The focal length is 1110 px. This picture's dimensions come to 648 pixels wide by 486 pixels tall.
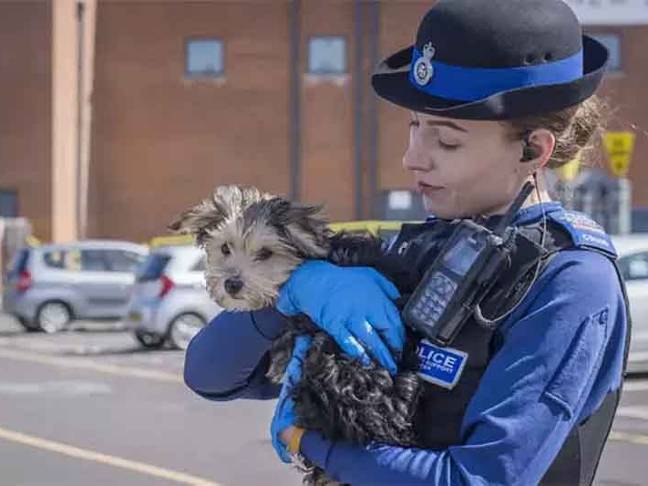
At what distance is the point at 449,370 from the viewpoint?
1771 millimetres

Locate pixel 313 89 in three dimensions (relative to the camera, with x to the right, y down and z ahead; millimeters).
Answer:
(-342, -4789, 34846)

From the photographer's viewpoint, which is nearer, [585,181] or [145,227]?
[585,181]

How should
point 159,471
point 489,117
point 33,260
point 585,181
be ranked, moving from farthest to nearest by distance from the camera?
1. point 33,260
2. point 585,181
3. point 159,471
4. point 489,117

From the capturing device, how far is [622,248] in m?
12.8

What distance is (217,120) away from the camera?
35.0 m

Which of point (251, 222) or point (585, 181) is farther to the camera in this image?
point (585, 181)

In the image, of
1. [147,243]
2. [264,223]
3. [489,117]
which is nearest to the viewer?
[489,117]

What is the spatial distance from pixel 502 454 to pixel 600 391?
23 cm

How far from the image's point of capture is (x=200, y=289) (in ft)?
55.5

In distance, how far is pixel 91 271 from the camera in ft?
68.6

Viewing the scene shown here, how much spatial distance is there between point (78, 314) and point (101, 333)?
648 millimetres

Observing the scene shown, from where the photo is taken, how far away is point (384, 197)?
34241 millimetres

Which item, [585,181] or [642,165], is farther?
[642,165]

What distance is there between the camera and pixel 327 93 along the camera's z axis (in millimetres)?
34719

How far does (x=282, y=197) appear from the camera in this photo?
2233 mm

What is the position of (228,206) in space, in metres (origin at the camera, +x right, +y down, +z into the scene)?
(-0.19, -0.07, 2.23)

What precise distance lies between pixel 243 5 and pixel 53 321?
1673cm

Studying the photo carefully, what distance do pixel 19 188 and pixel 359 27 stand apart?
443 inches

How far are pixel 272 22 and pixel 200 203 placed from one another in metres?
32.9

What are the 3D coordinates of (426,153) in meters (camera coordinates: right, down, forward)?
(0.17, -0.15, 1.89)

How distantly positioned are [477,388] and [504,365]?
0.26ft

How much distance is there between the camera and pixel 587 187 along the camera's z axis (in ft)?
57.8
